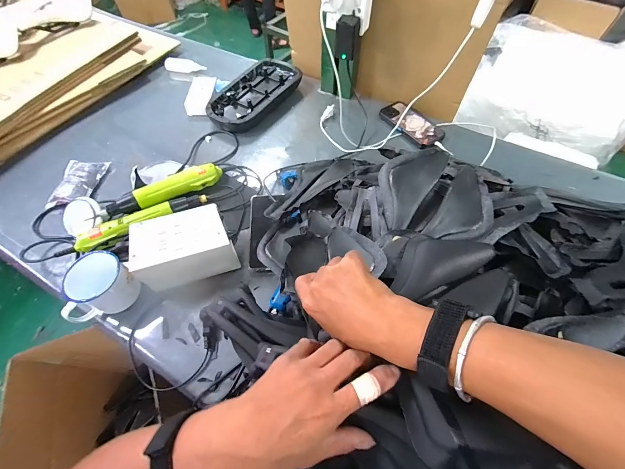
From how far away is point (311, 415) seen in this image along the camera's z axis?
21.8 centimetres

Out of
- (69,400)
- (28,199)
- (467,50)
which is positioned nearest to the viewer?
(467,50)

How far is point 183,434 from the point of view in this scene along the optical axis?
229mm

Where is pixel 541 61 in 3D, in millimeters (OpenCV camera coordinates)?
(1414, -1069, 1786)

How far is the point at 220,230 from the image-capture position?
19.33 inches

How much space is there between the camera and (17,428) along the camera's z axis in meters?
0.76

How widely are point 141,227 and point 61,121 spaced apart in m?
0.57

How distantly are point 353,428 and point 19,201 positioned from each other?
3.093ft

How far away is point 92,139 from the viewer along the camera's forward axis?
0.83 m

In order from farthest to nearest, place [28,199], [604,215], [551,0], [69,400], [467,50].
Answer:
1. [551,0]
2. [69,400]
3. [28,199]
4. [467,50]
5. [604,215]

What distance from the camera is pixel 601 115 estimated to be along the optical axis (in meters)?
1.69

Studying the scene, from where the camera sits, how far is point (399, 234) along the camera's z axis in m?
0.41

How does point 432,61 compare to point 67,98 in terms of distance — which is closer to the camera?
point 432,61

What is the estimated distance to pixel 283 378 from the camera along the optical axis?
239 millimetres

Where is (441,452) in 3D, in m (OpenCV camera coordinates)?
(0.102, 0.172, 0.228)

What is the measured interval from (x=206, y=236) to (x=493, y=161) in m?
0.74

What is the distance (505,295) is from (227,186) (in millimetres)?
549

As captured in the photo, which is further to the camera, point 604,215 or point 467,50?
point 467,50

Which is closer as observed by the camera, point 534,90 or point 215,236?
point 215,236

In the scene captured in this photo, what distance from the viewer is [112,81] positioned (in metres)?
0.84

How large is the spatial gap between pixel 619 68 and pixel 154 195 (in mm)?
2539

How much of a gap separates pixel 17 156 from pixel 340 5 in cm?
85.2

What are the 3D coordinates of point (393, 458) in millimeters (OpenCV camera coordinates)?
(71, 196, 253)
